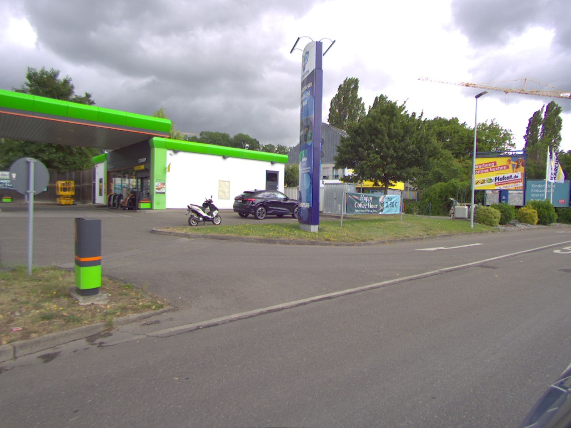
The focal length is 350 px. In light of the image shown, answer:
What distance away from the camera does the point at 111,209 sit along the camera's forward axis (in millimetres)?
23070

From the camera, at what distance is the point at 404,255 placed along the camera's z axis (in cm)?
1097

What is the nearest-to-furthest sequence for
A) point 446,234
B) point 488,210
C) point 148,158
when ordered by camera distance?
point 446,234, point 148,158, point 488,210

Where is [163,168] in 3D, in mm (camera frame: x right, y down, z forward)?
(-7325, -2636, 21123)

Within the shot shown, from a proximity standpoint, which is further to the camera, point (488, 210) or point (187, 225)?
point (488, 210)

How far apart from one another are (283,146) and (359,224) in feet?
186

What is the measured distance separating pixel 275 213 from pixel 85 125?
1130cm

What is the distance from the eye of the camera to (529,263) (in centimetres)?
1021

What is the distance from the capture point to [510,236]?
60.9ft

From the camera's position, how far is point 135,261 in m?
7.83

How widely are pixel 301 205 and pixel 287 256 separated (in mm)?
5591

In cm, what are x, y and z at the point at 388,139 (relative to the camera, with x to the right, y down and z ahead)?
(658, -461, 2289)

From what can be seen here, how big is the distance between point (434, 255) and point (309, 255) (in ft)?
14.1

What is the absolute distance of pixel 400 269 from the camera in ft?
28.8

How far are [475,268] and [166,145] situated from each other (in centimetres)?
1772

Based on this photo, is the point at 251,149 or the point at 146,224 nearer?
the point at 146,224

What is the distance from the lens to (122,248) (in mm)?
9204

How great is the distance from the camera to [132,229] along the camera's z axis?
506 inches

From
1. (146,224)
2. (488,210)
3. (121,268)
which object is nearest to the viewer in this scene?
(121,268)

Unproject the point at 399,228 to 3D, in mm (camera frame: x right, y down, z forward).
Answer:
(5435, 656, 17030)

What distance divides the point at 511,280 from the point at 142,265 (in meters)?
7.94

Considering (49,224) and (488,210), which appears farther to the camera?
(488,210)

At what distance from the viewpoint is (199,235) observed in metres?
12.0
